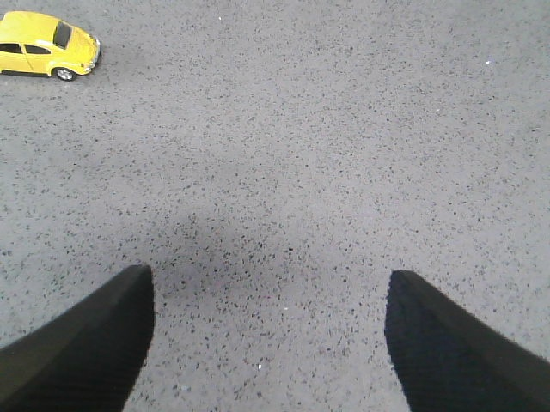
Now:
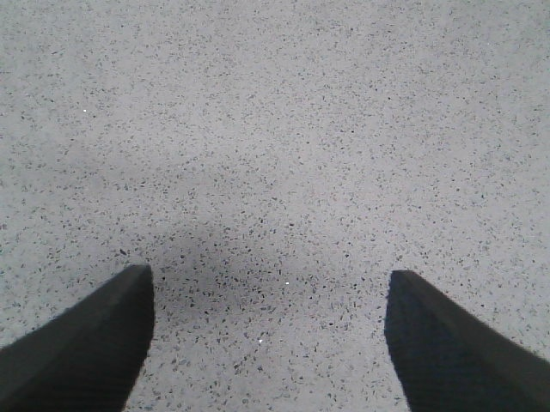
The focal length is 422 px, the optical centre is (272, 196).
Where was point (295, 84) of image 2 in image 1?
[294, 106]
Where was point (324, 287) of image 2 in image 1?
[322, 313]
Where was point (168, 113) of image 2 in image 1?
[169, 136]
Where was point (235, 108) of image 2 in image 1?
[235, 131]
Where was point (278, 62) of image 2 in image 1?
[278, 83]
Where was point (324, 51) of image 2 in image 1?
[324, 72]
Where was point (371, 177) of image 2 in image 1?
[369, 201]
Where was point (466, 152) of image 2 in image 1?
[463, 175]
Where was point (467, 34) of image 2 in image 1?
[467, 53]
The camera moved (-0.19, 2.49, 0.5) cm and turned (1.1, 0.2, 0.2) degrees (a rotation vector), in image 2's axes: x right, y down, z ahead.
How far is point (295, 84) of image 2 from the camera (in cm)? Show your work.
Match in image 1: (294, 106)
Lens distortion: small
Corrected for the turn = (294, 106) rotated by (-1.1, -0.2, -0.2) degrees = (292, 114)
Shift in y = 114 - 84 = 30 px
Pixels from centre = 114 - 196 = -82 px
Depth = (focal length * move down - pixels from centre * move ahead) / shift = (422 * 2.49 - (-82) * 0.5) / 30 = (1050.78 - (-41)) / 30 = 1091.78 / 30 = 36.4 cm
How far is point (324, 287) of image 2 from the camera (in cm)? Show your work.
Match in image 1: (322, 313)
Lens distortion: small
Corrected for the turn = (322, 313) rotated by (-1.1, -0.2, -0.2) degrees = (321, 322)
Shift in y = 322 - 287 = 35 px
Pixels from centre = 322 - 196 = 126 px
Depth = (focal length * move down - pixels from centre * move ahead) / shift = (422 * 2.49 - 126 * 0.5) / 35 = (1050.78 - 63) / 35 = 987.78 / 35 = 28.2 cm
